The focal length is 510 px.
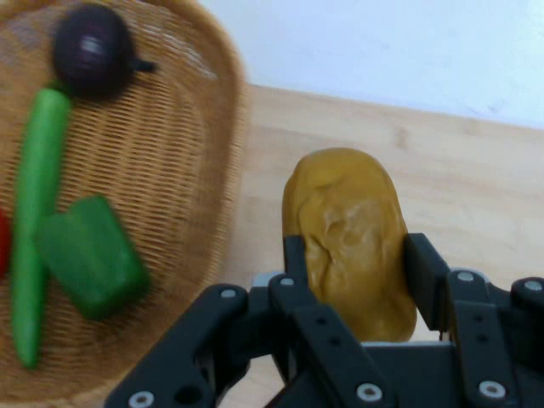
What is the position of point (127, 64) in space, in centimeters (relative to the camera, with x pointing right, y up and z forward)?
(-12.5, 12.0, 44.7)

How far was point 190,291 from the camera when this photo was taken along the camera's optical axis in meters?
0.415

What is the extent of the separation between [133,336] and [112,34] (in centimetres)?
24.9

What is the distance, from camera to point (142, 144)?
47.3cm

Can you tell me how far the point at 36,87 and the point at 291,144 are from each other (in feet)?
0.813

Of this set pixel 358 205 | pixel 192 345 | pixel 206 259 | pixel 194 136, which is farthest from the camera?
pixel 194 136

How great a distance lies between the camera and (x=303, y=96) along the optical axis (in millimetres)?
500

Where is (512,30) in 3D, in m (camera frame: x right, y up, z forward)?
(0.248, 0.180, 0.538)

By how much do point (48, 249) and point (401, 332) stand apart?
27.8 cm

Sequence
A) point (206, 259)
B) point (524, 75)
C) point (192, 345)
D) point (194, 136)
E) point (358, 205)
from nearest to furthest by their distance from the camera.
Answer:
point (192, 345)
point (358, 205)
point (206, 259)
point (194, 136)
point (524, 75)

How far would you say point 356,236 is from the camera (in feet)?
0.615

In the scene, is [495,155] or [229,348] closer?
[229,348]

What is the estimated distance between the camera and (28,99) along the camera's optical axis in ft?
1.600

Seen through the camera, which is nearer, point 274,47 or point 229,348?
point 229,348

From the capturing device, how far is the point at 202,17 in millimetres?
444

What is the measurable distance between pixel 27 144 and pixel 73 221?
0.107m

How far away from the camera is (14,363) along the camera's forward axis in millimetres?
395

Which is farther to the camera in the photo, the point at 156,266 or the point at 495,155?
the point at 495,155

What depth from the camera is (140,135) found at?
18.73 inches

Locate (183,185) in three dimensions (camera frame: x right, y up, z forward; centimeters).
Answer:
(-7.9, 1.6, 45.7)

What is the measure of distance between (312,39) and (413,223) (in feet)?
0.719

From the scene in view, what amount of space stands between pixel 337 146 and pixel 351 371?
392 mm

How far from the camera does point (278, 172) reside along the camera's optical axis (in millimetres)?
467
